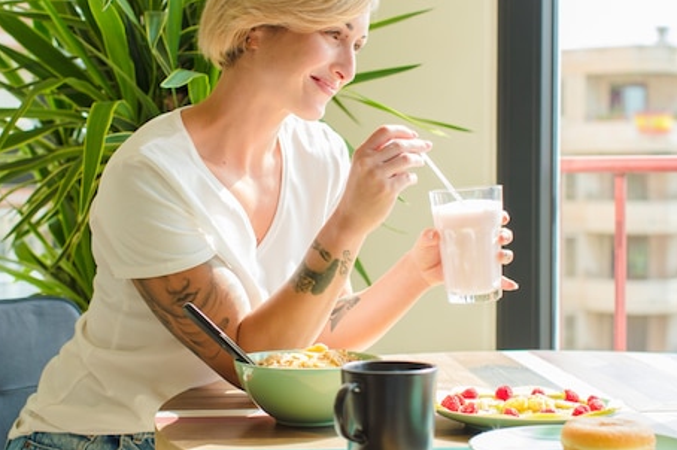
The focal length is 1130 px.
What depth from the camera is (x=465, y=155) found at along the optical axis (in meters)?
2.62

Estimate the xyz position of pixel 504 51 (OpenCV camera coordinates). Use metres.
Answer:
(0.38, -0.40, 2.61)

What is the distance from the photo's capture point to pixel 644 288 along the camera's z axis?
131 inches

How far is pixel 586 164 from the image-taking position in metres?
3.23

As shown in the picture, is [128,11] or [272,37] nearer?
[272,37]

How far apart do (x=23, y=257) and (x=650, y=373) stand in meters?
1.74

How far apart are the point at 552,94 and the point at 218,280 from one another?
53.9 inches

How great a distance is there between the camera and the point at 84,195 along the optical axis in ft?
7.46

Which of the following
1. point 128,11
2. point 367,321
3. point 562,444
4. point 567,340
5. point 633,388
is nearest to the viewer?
point 562,444

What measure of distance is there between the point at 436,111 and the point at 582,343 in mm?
952

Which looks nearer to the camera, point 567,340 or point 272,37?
point 272,37

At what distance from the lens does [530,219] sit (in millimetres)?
2613

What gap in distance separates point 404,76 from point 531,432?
1684mm

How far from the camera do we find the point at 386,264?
107 inches

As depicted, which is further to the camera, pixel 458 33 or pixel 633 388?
pixel 458 33

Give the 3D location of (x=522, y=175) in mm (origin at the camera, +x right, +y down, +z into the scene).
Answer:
(424, -115, 2612)

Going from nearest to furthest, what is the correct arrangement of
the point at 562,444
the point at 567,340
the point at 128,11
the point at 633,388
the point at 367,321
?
the point at 562,444, the point at 633,388, the point at 367,321, the point at 128,11, the point at 567,340

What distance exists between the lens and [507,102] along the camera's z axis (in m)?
2.61

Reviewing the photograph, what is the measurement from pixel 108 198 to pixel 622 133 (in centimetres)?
200

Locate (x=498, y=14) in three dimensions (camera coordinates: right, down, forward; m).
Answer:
(0.37, -0.49, 2.62)

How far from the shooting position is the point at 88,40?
2581mm

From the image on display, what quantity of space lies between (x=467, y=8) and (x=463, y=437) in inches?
64.2

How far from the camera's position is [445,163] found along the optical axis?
104 inches
